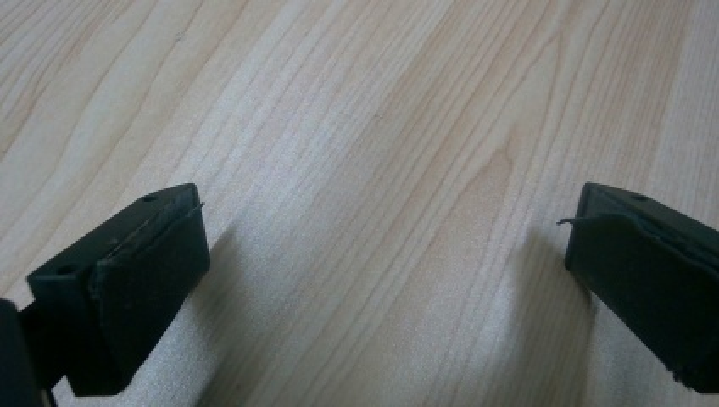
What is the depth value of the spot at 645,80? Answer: about 4.9 in
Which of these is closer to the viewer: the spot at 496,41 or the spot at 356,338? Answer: the spot at 356,338
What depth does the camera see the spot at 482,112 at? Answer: about 4.6 in
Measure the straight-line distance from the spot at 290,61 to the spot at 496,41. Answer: about 2.9 in
